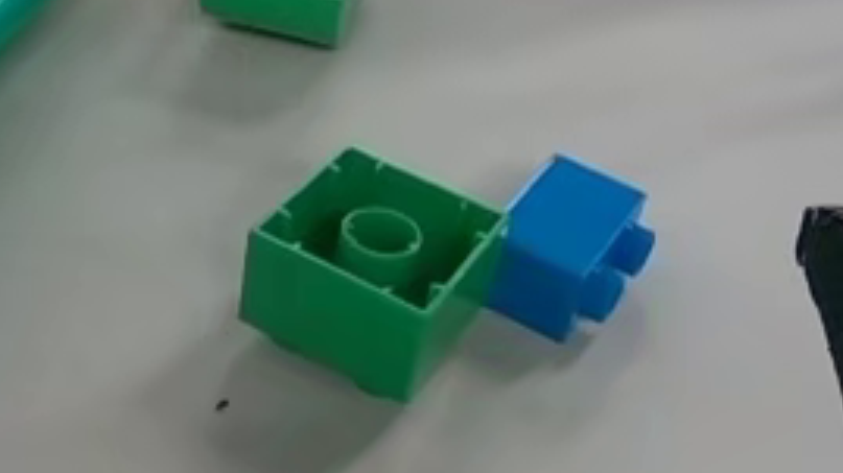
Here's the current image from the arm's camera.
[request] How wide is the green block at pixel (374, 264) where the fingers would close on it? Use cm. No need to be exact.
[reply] 4 centimeters
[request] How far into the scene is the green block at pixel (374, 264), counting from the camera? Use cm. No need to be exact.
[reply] 20 centimeters
